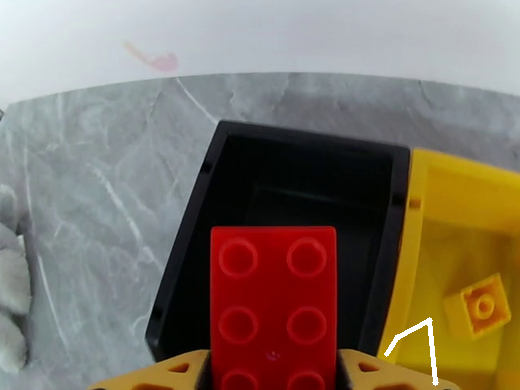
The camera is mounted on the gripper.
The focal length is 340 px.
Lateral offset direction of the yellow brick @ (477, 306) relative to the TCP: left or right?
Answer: Right
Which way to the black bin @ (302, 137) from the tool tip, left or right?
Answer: Right
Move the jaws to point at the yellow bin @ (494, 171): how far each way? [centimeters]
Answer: Right: 13.0 centimetres, up: 2.2 centimetres
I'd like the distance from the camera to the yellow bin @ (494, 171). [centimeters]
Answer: 16.6 centimetres
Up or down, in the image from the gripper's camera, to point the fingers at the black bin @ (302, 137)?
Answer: Up
